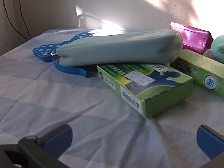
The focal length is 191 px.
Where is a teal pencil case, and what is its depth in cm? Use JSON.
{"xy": [118, 49], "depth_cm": 27.6}
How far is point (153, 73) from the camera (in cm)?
24.8
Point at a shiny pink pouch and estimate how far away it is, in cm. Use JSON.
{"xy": [190, 36], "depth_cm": 38.8}
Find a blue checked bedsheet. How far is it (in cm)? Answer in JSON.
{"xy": [36, 96], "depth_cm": 26.4}
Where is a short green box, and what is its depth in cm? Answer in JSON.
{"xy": [146, 91], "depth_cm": 21.5}
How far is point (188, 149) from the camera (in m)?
0.180
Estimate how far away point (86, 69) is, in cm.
32.3
